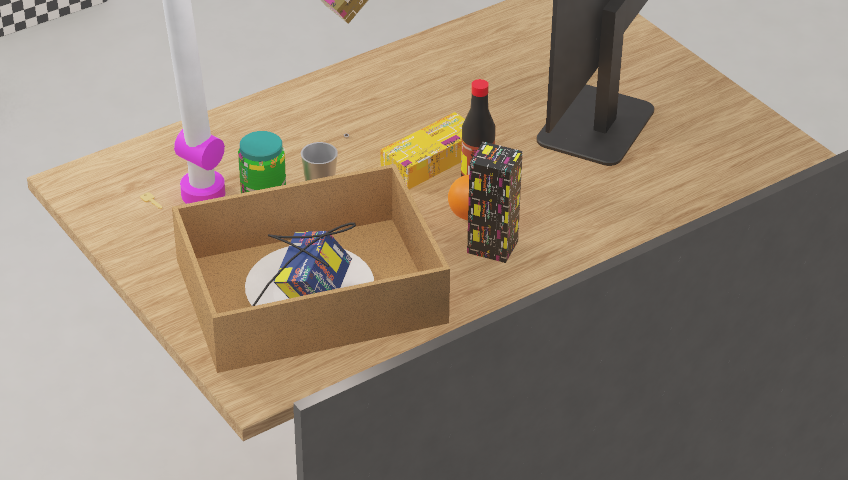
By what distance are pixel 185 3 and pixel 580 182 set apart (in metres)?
0.818

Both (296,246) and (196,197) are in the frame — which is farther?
(196,197)

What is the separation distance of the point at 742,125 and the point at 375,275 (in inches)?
32.57

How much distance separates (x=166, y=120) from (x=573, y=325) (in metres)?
2.295

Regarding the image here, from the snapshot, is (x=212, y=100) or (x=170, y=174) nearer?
(x=170, y=174)

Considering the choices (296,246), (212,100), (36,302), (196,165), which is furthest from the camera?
(212,100)

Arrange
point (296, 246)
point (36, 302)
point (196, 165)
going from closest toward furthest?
1. point (296, 246)
2. point (196, 165)
3. point (36, 302)

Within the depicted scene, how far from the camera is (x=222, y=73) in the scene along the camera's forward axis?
530.1cm

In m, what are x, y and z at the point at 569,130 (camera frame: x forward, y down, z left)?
(3.677, -0.208, -0.276)

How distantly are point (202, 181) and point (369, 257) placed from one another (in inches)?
13.46

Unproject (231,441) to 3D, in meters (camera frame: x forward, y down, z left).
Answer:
(4.216, 0.438, 0.418)

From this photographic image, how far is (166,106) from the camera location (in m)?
5.179

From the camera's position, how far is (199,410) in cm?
428.9

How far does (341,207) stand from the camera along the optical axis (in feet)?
11.225

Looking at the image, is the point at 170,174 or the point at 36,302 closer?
the point at 170,174

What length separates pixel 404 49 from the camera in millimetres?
3903

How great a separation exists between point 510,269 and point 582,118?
0.462 meters

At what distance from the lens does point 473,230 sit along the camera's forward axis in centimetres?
337.1

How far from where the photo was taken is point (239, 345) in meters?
3.147

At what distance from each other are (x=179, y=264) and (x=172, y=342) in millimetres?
190

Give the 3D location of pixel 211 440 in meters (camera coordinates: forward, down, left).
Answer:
(4.218, 0.436, 0.462)

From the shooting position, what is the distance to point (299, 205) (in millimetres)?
3388

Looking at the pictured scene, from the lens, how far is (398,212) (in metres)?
3.420
